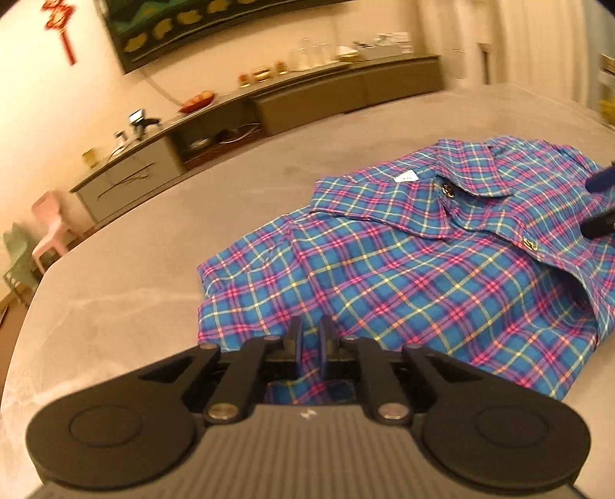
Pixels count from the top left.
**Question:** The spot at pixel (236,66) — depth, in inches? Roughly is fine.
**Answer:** 50 in

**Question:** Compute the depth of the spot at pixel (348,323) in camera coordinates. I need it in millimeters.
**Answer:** 166 mm

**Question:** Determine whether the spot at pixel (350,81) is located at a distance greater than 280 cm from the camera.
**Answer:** no

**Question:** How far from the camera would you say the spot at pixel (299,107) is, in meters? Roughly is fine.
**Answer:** 1.25 m

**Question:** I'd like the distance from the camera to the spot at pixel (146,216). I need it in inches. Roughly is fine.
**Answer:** 16 in

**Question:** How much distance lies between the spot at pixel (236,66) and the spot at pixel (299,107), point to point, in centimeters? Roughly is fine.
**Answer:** 47 cm

